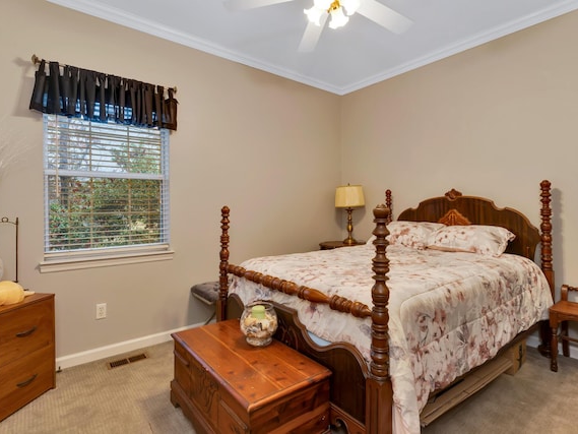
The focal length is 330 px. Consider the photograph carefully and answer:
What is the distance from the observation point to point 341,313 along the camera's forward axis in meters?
1.59

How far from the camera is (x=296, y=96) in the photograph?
12.9 ft

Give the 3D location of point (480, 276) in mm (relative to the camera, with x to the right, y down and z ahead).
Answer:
(1166, 364, 2035)

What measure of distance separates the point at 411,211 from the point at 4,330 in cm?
352

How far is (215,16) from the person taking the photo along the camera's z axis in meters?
2.75

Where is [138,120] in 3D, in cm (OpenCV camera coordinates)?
(-123, -79, 272)

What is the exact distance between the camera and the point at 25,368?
1.99m

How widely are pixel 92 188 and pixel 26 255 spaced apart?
2.13 ft

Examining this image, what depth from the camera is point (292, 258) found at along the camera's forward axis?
2.49 metres

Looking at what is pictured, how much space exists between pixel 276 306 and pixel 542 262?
7.41ft

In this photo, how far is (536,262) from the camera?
111 inches

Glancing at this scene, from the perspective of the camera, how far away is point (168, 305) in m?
3.01

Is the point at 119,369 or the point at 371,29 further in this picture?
the point at 371,29

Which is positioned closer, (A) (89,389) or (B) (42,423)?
(B) (42,423)

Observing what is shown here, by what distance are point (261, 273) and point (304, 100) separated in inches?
103

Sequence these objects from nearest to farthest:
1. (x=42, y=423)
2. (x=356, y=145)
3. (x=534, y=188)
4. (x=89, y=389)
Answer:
(x=42, y=423), (x=89, y=389), (x=534, y=188), (x=356, y=145)

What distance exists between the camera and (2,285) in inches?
76.6

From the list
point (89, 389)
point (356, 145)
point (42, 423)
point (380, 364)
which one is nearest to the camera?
point (380, 364)

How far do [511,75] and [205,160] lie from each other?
2864 mm

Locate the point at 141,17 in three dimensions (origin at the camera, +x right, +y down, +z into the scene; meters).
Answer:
(-1.22, -1.64, 2.74)

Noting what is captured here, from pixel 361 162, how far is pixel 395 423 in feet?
10.7

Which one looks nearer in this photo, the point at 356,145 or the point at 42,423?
the point at 42,423

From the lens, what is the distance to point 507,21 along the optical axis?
287 centimetres
